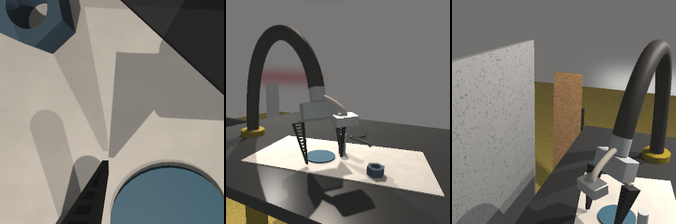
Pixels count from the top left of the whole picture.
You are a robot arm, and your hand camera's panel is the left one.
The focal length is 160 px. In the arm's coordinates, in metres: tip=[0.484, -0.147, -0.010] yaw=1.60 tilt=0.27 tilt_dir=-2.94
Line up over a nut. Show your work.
Nut: at (41, 35)
Where the gripper would land: (175, 162)
Gap right in the picture ≈ -0.086 m
Gap up in the picture ≈ 0.083 m
Picture right, in the arm's axes = (cos(yaw), sin(yaw)) = (cos(1.60), sin(1.60)) = (-0.029, 1.000)
Picture up, in the arm's axes = (-sin(yaw), cos(yaw)) = (-1.000, -0.029)
Move = gap right · picture right + gap up · picture up = -0.086 · (-0.029, 1.000) + 0.083 · (-1.000, -0.029) = (-0.081, -0.088) m
Target = tip + move = (0.484, -0.147) + (-0.081, -0.088) = (0.403, -0.235) m
Distance to move = √((-0.081)² + (-0.088)²) = 0.120 m
Already lined up (within 0.02 m)? 0.120 ≥ 0.02, so no
